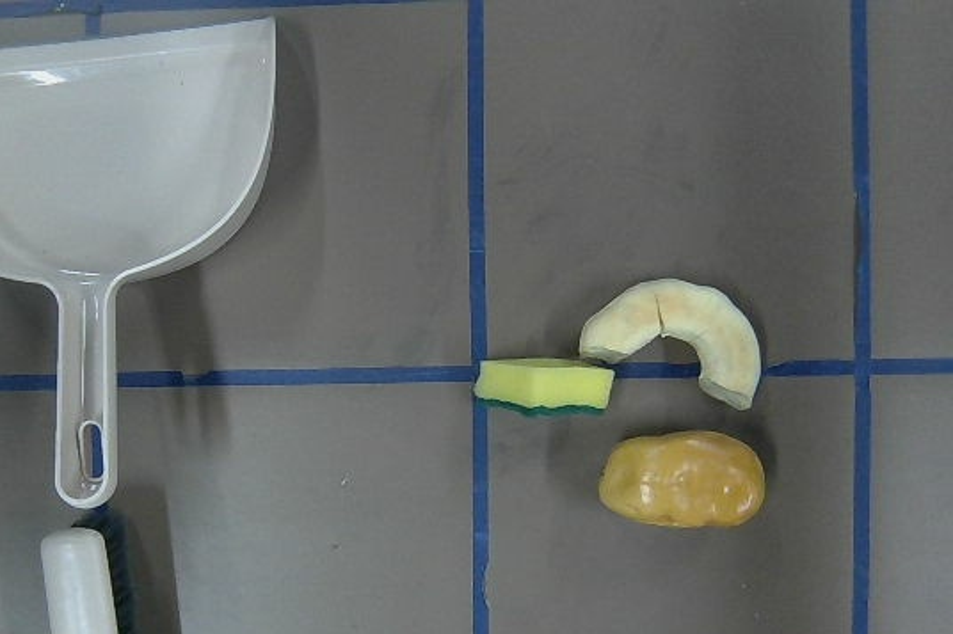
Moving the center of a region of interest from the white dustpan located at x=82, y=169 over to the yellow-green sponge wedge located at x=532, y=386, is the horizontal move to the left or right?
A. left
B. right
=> B
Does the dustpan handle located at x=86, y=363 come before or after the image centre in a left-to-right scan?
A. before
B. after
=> A
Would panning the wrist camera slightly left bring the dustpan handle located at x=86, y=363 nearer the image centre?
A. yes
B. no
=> A
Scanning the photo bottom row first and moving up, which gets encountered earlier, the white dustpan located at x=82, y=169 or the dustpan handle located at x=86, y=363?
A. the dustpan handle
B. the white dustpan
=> A
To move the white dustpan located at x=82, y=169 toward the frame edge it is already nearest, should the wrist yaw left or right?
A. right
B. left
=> A
